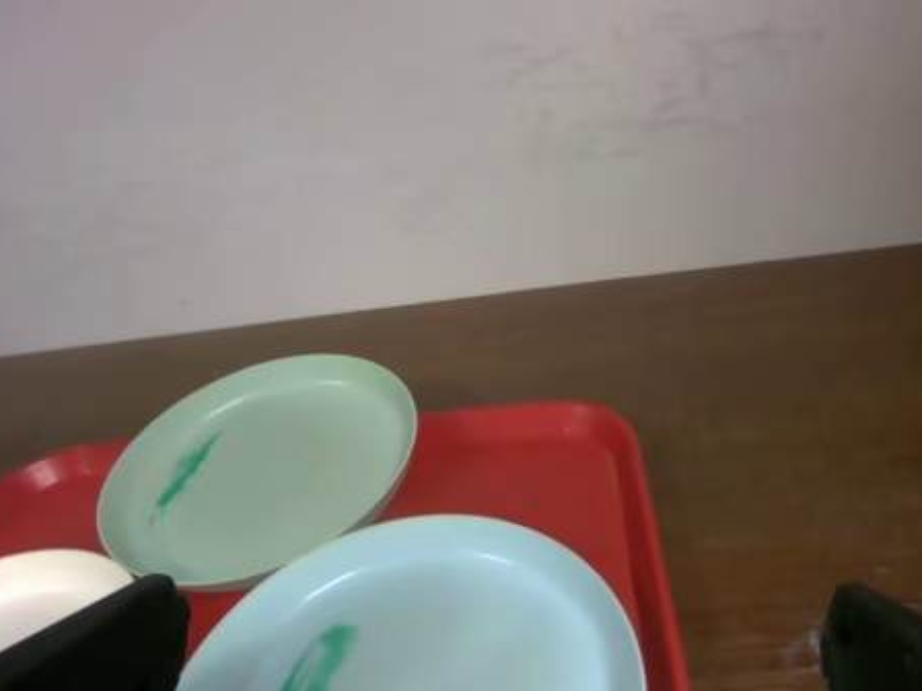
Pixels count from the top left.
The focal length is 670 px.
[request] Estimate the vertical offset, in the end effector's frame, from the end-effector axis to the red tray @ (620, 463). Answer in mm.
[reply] down 133
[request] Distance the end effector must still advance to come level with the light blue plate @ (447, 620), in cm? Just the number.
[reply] 15.5
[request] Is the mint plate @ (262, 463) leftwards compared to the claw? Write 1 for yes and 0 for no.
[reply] 1
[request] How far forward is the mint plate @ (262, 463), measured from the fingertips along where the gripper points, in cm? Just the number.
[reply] 28.5
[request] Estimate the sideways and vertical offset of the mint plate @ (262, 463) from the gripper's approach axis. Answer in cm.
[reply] left 15.2 and down 15.9
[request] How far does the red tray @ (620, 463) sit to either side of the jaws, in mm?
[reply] right 66
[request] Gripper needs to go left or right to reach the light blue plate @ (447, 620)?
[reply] left
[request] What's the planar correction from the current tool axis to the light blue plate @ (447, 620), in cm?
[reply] left 2.5 and down 15.8
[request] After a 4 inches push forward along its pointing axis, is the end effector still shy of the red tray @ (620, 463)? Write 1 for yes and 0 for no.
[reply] 1
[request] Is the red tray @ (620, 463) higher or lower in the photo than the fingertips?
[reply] higher
